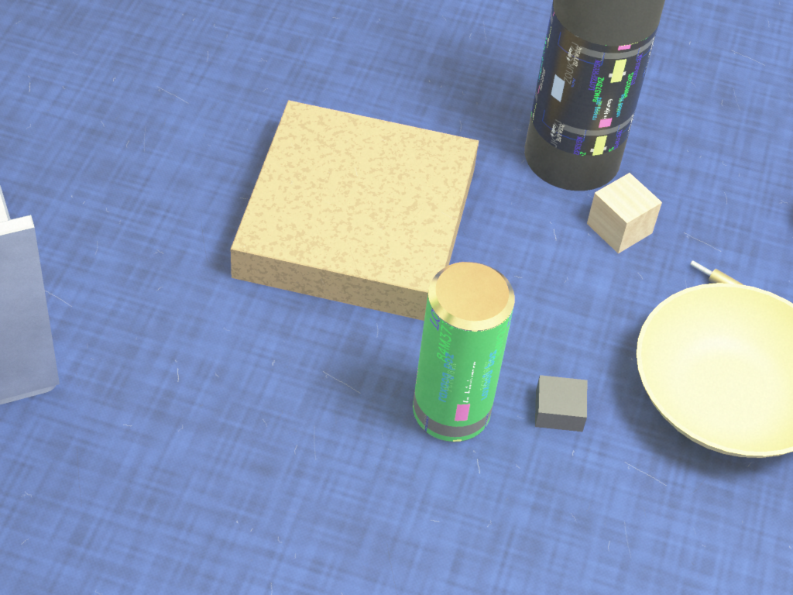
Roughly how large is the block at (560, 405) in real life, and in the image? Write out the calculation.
Actual size ≈ 3.4 cm
Endpoints: (558, 428), (564, 378)
Apparent size = sqrt((564 - 558)^2 + (428 - 378)^2) = 50 px
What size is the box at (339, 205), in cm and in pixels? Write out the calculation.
Actual size ≈ 15.0 cm
Endpoints: (254, 186), (457, 232)
Apparent size = sqrt((457 - 254)^2 + (232 - 186)^2) = 208 px
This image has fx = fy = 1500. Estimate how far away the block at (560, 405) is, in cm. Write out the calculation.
Distance = focal length * actual size / apparent size = 1500 * 3.4 / 50 = 102.0 cm
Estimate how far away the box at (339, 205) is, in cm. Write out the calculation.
Distance = focal length * actual size / apparent size = 1500 * 15.0 / 208 = 108.2 cm
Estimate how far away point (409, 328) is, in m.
1.060
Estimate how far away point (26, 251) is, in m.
0.836
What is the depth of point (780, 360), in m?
1.053
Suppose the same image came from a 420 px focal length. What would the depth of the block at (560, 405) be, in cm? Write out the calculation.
Distance = focal length * actual size / apparent size = 420 * 3.4 / 50 = 28.6 cm
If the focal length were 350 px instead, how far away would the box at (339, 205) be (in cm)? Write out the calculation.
Distance = focal length * actual size / apparent size = 350 * 15.0 / 208 = 25.2 cm
